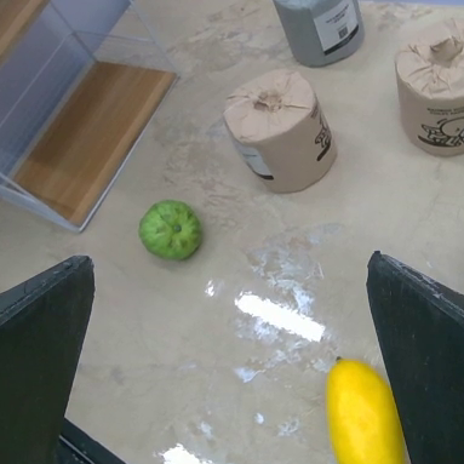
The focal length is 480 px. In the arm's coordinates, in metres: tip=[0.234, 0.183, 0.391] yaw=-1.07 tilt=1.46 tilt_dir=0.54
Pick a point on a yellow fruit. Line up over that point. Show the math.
Yellow fruit: pixel (366, 435)
Where the gripper would land: (365, 420)
Gap right in the picture: about -0.001 m
Gap up in the picture: about -0.012 m
Picture right, in the arm's axes = (cos(yaw), sin(yaw)) = (cos(-1.07), sin(-1.07)) = (0.480, -0.877)
Picture up, in the arm's axes = (-sin(yaw), cos(yaw)) = (0.877, 0.480)
Move = gap right * picture right + gap up * picture up = -0.001 * (0.480, -0.877) + (-0.012) * (0.877, 0.480) = (-0.011, -0.005) m
Goal = tip + move = (0.234, 0.183) + (-0.011, -0.005) = (0.223, 0.178) m
Distance to move = sqrt((-0.011)^2 + (-0.005)^2) = 0.012 m
Lined up before moving (within 0.02 m)? 0.012 < 0.02, so yes
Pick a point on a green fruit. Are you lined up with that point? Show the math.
Green fruit: pixel (170, 225)
Where the gripper would land: (365, 420)
Gap right in the picture: about -0.191 m
Gap up in the picture: about 0.221 m
Picture right, in the arm's axes = (cos(yaw), sin(yaw)) = (cos(-1.07), sin(-1.07)) = (0.480, -0.877)
Picture up, in the arm's axes = (-sin(yaw), cos(yaw)) = (0.877, 0.480)
Move = gap right * picture right + gap up * picture up = -0.191 * (0.480, -0.877) + 0.221 * (0.877, 0.480) = (0.102, 0.274) m
Goal = tip + move = (0.234, 0.183) + (0.102, 0.274) = (0.336, 0.457) m
Distance to move = sqrt(0.102^2 + 0.274^2) = 0.292 m
Lined up (within 0.02 m)? 0.292 >= 0.02, so no
